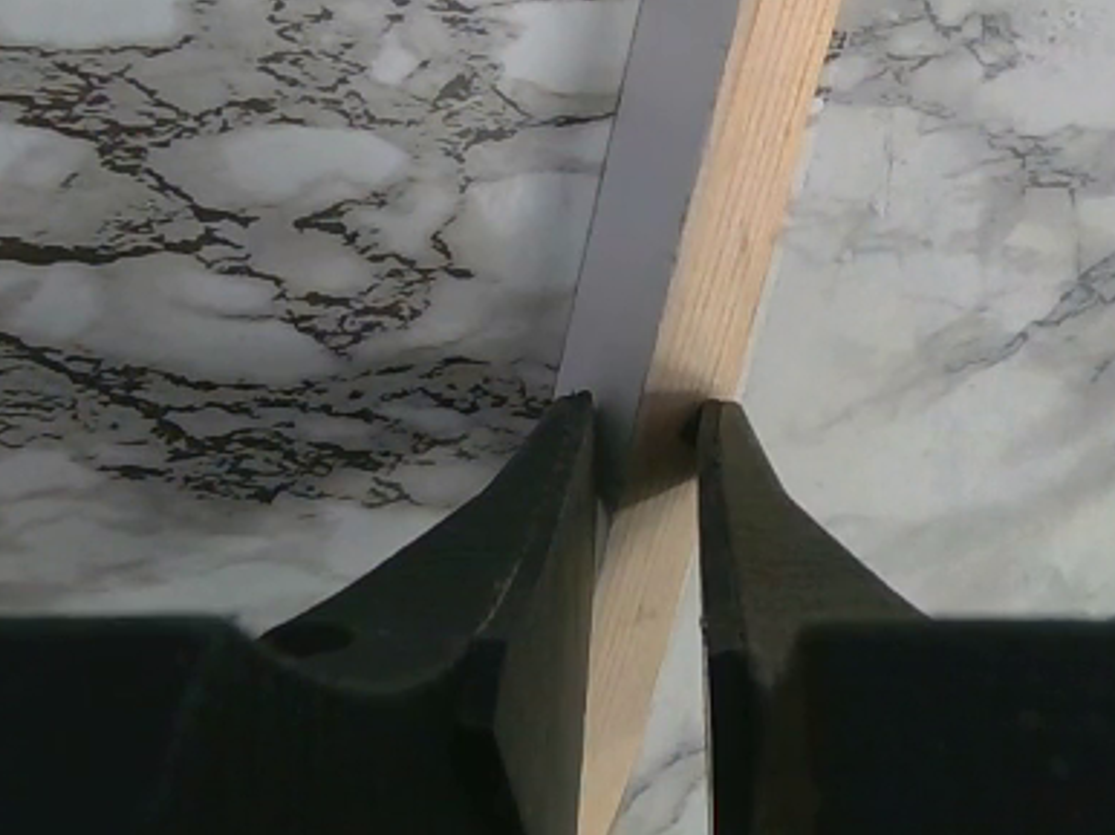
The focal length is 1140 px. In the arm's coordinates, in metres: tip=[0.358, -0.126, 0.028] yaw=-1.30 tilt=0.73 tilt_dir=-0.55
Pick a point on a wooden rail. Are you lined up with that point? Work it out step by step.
Wooden rail: at (778, 70)
Going straight down, the gripper lands at: (648, 425)
Offset right in the picture: about 0.015 m
Offset up in the picture: about 0.047 m
Picture right, in the arm's axes = (cos(yaw), sin(yaw)) = (cos(-1.30), sin(-1.30)) = (0.267, -0.964)
Picture up, in the arm's axes = (-sin(yaw), cos(yaw)) = (0.964, 0.267)
Move = offset right * picture right + offset up * picture up = 0.015 * (0.267, -0.964) + 0.047 * (0.964, 0.267) = (0.049, -0.002) m
Target = tip + move = (0.358, -0.126) + (0.049, -0.002) = (0.407, -0.128) m
Length of the move = sqrt(0.049^2 + (-0.002)^2) = 0.049 m
Lined up (within 0.02 m)? 0.049 >= 0.02, so no
